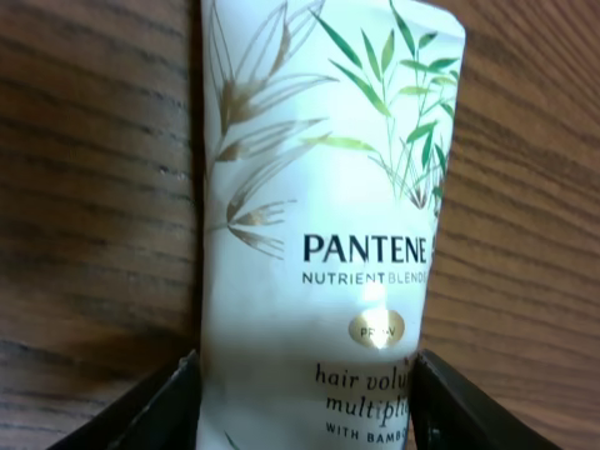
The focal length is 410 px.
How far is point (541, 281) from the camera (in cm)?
16.9
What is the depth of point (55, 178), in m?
0.086
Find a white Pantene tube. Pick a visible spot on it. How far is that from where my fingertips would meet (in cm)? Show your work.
Where the fingertips would meet: at (302, 372), depth ~ 9.5 cm
White Pantene tube: at (334, 70), depth ~ 7.8 cm
Ahead = object depth - fingertip depth = 7.8 - 9.5 = -1.7 cm
Right of the fingertips ~ 0.6 cm
Down from the fingertips ~ -6.4 cm
Total distance = sqrt(ahead**2 + right**2 + down**2) = sqrt((-1.7)**2 + 0.6**2 + (-6.4)**2) = 6.6 cm
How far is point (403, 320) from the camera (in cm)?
8.6
